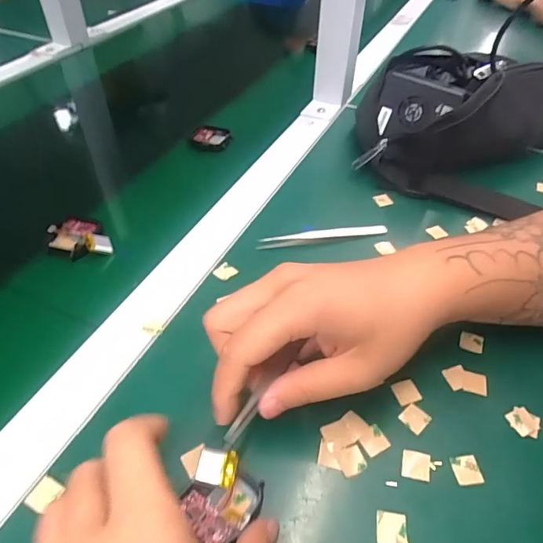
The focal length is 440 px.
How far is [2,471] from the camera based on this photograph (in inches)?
9.57

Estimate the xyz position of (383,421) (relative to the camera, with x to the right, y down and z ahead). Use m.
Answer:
(0.069, 0.093, 0.272)

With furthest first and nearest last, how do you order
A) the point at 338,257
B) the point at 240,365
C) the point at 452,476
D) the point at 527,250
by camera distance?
1. the point at 338,257
2. the point at 527,250
3. the point at 452,476
4. the point at 240,365

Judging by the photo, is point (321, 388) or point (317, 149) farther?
point (317, 149)

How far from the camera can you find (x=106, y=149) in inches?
33.35

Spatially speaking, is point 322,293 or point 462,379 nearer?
point 322,293

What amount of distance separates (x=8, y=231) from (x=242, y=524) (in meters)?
1.03

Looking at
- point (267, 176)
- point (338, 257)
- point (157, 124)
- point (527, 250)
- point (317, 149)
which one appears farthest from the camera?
point (157, 124)

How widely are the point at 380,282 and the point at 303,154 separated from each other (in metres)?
0.29

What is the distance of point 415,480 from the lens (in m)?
0.25

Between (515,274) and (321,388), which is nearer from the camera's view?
(321,388)

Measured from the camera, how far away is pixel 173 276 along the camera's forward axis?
1.137 feet

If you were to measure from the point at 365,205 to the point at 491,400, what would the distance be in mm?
212

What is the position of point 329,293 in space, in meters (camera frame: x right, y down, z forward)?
(0.029, 0.011, 0.224)

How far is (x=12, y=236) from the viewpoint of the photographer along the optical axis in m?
1.03

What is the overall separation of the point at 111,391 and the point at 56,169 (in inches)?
36.16

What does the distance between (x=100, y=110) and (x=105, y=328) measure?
59.9cm

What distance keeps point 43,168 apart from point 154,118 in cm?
38.9

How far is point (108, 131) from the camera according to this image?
81.9 cm

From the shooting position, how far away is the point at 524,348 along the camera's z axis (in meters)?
0.32

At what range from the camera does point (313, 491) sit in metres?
0.24

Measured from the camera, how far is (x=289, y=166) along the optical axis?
0.47 m

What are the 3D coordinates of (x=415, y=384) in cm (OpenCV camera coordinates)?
(9.5, 7.5, 28.9)
